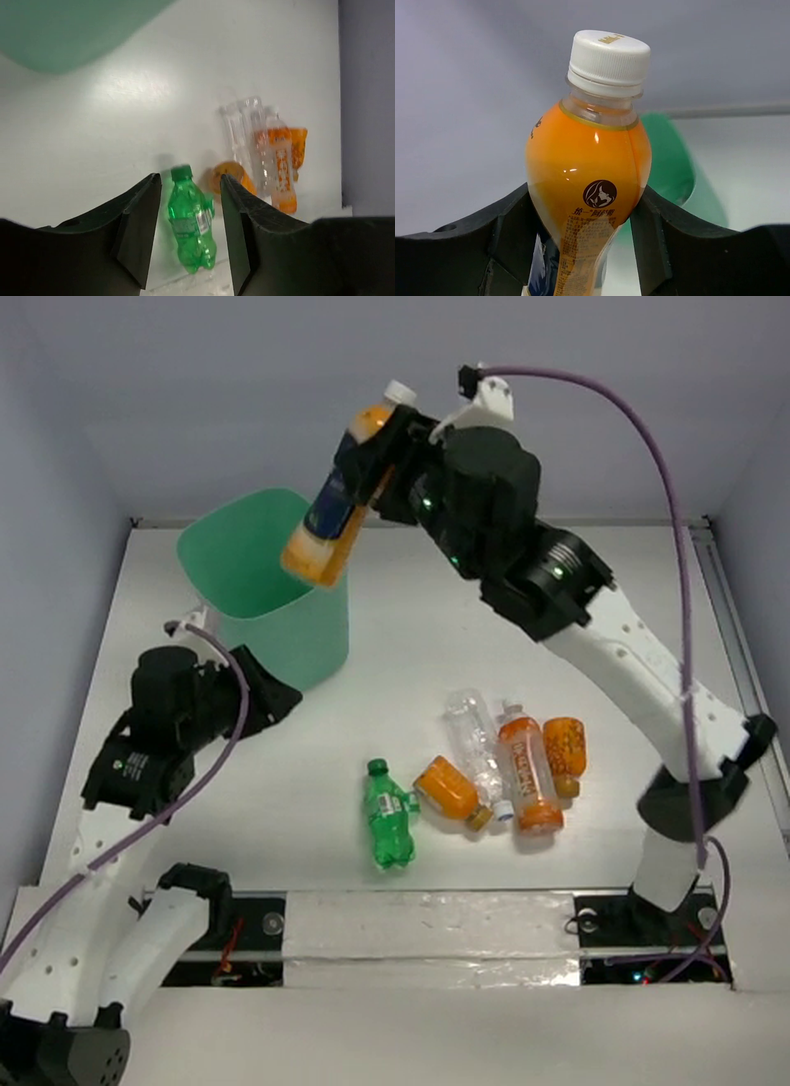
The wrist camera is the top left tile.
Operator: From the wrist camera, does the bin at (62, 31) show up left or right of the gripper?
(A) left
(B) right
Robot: A
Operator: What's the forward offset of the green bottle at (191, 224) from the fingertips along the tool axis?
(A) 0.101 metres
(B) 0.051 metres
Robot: B
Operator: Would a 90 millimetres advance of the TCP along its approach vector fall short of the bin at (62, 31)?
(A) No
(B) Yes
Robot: B
